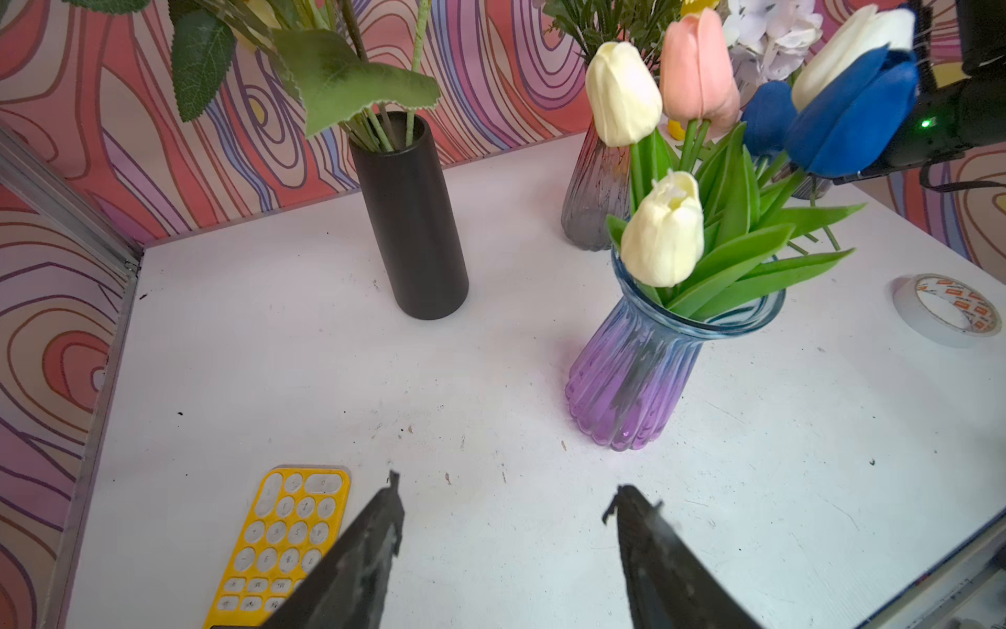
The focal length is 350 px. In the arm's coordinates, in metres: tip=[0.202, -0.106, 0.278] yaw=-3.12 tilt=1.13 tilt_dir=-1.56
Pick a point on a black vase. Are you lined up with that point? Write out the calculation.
Black vase: at (403, 184)
Where the gripper would land, going straight down: (498, 571)
Error right in the image ≈ -0.088 m
Error up in the image ≈ 0.252 m
Image right, in the arm's axes = (cos(yaw), sin(yaw)) = (cos(-3.12), sin(-3.12)) = (-1.000, -0.022)
Image up, in the arm's axes = (-sin(yaw), cos(yaw)) = (0.022, -1.000)
Move = error right × image right + error up × image up = -0.088 × (-1.000, -0.022) + 0.252 × (0.022, -1.000) = (0.094, -0.250) m
Goal = tip + move = (0.202, -0.106) + (0.094, -0.250) = (0.296, -0.356) m
Length of the move = √(0.094² + (-0.250)²) = 0.267 m
Lined up (within 0.02 m)? 0.267 ≥ 0.02, so no
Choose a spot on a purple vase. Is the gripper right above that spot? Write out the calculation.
Purple vase: at (630, 372)
Where the gripper would land, going straight down: (498, 571)
Error right in the image ≈ 0.098 m
Error up in the image ≈ 0.111 m
Image right, in the arm's axes = (cos(yaw), sin(yaw)) = (cos(-3.12), sin(-3.12)) = (-1.000, -0.022)
Image up, in the arm's axes = (-sin(yaw), cos(yaw)) = (0.022, -1.000)
Move = error right × image right + error up × image up = 0.098 × (-1.000, -0.022) + 0.111 × (0.022, -1.000) = (-0.096, -0.113) m
Goal = tip + move = (0.202, -0.106) + (-0.096, -0.113) = (0.106, -0.219) m
Length of the move = √((-0.096)² + (-0.113)²) = 0.148 m
Lined up (within 0.02 m)? 0.148 ≥ 0.02, so no
